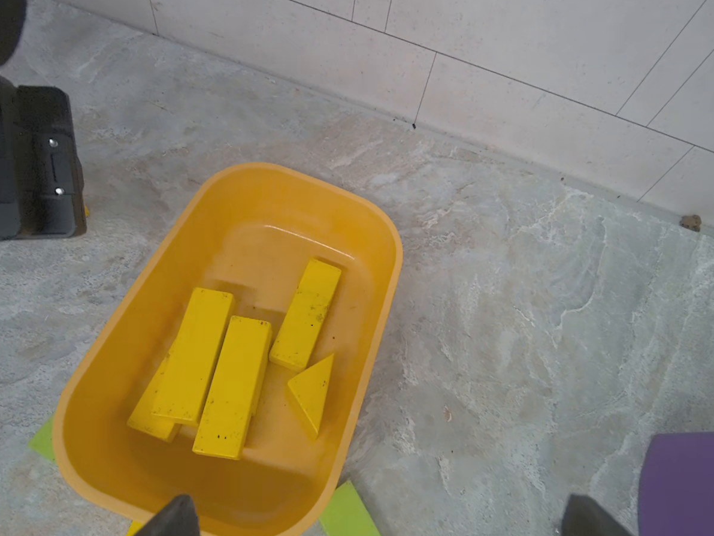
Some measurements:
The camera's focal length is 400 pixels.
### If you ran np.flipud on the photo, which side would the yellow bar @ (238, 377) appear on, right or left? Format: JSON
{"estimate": "left"}

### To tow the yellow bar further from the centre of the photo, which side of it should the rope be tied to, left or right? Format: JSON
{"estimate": "left"}

